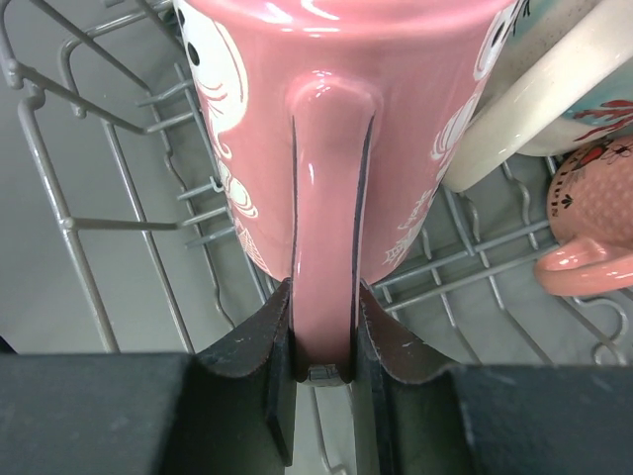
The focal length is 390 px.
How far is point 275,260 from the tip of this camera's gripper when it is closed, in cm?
2.6

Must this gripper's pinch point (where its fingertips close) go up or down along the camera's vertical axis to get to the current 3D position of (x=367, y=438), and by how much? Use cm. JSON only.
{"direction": "down", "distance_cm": 1.9}

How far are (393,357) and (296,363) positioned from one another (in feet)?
0.116

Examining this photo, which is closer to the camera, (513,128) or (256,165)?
(256,165)

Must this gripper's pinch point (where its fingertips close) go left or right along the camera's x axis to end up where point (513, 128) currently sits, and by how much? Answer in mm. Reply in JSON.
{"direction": "right", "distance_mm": 61}

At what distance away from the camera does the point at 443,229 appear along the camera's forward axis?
216mm

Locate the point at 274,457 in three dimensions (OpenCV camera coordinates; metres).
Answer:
(-0.009, 0.044, 0.076)

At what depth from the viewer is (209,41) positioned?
0.081m

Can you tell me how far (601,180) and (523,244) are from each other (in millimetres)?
62

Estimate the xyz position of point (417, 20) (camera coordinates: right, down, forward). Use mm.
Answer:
(17, -39, 69)

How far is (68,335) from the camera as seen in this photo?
0.229 metres

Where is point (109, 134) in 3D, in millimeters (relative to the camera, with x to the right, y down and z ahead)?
(-121, -59, 218)

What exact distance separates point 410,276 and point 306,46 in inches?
6.56

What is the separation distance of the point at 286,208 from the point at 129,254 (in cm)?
15.9

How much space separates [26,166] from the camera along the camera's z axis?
0.748ft

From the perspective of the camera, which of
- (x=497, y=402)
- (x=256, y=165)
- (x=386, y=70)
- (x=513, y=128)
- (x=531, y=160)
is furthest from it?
(x=531, y=160)

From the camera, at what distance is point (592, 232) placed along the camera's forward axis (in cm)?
16.4

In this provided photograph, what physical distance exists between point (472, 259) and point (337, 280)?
0.147m

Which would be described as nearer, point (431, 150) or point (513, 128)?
point (431, 150)

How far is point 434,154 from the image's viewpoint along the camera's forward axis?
0.338 feet

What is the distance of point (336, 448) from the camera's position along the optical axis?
22.2 centimetres

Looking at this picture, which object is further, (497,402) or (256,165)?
(256,165)

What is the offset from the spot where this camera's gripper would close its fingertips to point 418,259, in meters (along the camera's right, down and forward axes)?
(0.054, -0.007, 0.068)

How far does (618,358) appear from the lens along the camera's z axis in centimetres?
21.4

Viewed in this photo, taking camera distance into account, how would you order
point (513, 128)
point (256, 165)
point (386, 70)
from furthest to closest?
1. point (513, 128)
2. point (256, 165)
3. point (386, 70)

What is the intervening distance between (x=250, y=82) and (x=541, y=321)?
20.9 cm

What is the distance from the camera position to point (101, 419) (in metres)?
0.031
